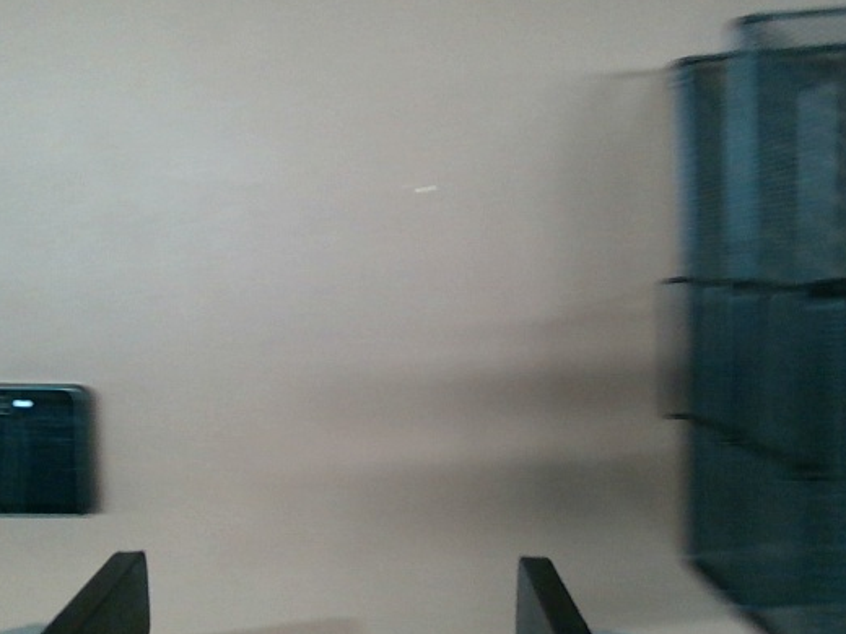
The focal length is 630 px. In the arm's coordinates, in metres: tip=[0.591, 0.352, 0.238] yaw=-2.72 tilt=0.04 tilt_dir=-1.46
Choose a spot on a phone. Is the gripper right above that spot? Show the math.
Phone: pixel (30, 429)
Spot straight below the gripper: (355, 407)
Gap right in the picture: about -0.205 m
Gap up in the picture: about -0.009 m
Picture right, in the arm's axes = (cos(yaw), sin(yaw)) = (cos(-2.72), sin(-2.72)) = (-0.912, -0.409)
Picture up, in the arm's axes = (-sin(yaw), cos(yaw)) = (0.409, -0.912)
Move = gap right * picture right + gap up * picture up = -0.205 * (-0.912, -0.409) + (-0.009) * (0.409, -0.912) = (0.183, 0.092) m
New position = tip + move = (0.591, 0.352) + (0.183, 0.092) = (0.774, 0.444) m
Length of the move = sqrt(0.183^2 + 0.092^2) = 0.205 m
Lined up (within 0.02 m)? 0.205 >= 0.02, so no
